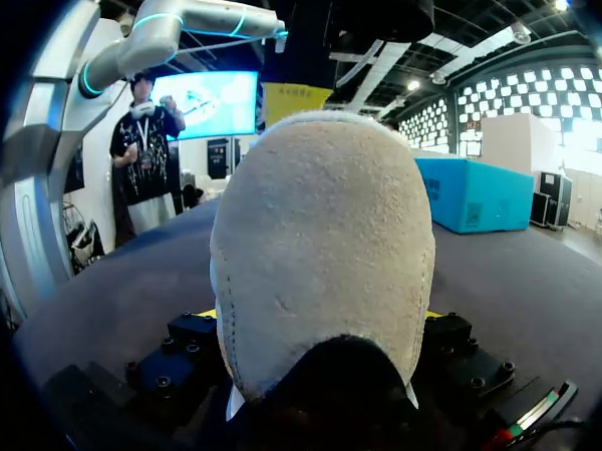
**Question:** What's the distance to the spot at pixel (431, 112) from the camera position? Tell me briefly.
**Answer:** I'd estimate 5.25 m.

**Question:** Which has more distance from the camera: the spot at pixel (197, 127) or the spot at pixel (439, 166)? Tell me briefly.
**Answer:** It's the spot at pixel (197, 127).

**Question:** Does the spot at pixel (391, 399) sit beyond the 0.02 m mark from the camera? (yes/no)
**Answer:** yes

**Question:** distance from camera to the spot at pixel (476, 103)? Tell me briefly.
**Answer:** 3.56 m.

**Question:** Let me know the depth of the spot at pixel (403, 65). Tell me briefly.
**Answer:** 4.12 m from the camera.

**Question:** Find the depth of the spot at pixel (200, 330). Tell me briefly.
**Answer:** The spot at pixel (200, 330) sits about 0.07 m away.

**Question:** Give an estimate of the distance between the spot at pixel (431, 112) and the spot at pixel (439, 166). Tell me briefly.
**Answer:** Roughly 7.26 m in a straight line.

